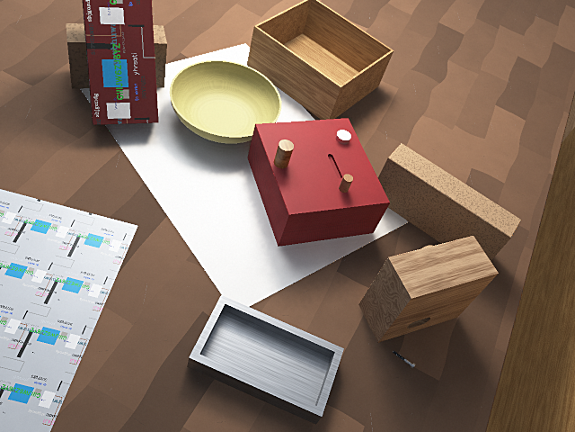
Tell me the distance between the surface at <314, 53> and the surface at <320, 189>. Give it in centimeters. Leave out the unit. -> 38.7
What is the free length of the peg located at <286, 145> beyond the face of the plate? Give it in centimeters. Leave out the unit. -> 3.4
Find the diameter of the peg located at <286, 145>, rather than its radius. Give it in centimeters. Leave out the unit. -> 2.0
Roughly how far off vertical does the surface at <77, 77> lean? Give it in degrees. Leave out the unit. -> 0
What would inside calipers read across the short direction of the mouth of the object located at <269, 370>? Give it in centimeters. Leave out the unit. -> 7.0
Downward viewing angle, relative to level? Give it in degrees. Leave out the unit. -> 51
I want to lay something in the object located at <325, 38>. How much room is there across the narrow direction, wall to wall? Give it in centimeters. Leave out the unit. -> 14.8
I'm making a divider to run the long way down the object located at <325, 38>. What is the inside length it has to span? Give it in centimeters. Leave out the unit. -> 17.3
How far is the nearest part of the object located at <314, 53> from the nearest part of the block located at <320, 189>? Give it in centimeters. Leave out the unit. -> 5.8
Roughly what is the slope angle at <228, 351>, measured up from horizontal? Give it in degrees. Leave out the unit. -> 0
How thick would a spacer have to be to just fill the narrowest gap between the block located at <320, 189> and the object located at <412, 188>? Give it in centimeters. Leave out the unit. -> 2.1
